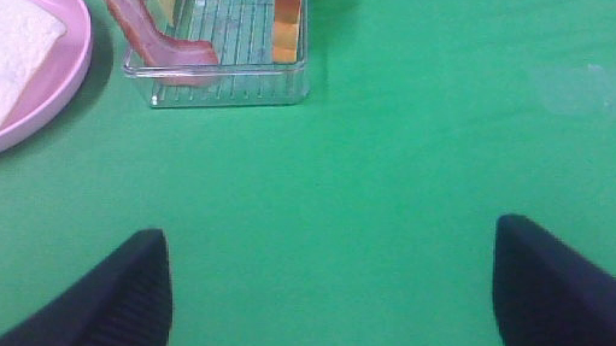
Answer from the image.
Is the fingertip distance to the plate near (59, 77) shorter than 600 mm? Write 1 for yes and 0 for no. 1
Am I to the right of the bacon near (158, 50), meaning I should slide left? Write 1 for yes and 0 for no. 1
what's the forward distance to the bacon near (158, 50) from the fingertips along the tool axis
Use millimeters. No need to be exact. 368
